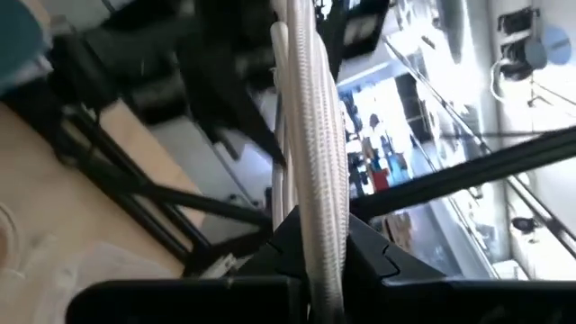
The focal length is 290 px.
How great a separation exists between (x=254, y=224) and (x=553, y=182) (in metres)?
4.11

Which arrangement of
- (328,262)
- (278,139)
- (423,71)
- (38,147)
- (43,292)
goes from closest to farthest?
(328,262) < (278,139) < (43,292) < (38,147) < (423,71)

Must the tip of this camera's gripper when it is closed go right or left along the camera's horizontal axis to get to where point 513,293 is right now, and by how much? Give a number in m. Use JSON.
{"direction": "right", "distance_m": 0.017}

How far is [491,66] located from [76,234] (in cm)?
440.9

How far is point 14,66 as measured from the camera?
318 mm

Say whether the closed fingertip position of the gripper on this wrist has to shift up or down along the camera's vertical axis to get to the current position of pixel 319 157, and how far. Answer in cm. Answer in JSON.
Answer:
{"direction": "up", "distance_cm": 2.1}

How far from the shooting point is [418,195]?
440 millimetres

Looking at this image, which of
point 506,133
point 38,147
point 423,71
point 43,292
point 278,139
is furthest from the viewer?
point 423,71

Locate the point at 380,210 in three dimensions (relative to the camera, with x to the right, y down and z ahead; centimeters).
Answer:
(14.2, 7.1, 45.9)

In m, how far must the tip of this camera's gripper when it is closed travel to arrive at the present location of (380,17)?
0.16

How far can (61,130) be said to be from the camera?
412 mm

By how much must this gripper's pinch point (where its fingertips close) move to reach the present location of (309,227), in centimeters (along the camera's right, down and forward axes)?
(-0.6, -0.4, -4.0)

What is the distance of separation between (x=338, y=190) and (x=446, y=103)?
462.0 cm

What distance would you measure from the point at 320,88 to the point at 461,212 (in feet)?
17.00

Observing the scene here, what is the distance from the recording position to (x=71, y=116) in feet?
1.42

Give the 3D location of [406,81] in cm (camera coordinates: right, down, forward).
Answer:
(171.3, -123.4, 428.0)

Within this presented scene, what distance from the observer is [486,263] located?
4.33 meters

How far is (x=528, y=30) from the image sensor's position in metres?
3.02

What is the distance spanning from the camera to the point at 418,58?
4199 millimetres

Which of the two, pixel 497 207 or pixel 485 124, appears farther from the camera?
pixel 497 207

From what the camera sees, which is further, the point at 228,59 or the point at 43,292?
the point at 43,292

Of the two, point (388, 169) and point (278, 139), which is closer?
point (278, 139)

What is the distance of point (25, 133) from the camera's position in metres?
0.39

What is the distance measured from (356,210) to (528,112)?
4027 millimetres

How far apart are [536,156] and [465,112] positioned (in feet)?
13.64

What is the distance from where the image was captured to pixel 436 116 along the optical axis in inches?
163.11

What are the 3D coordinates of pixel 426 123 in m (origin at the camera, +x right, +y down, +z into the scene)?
(1.965, -0.597, 4.194)
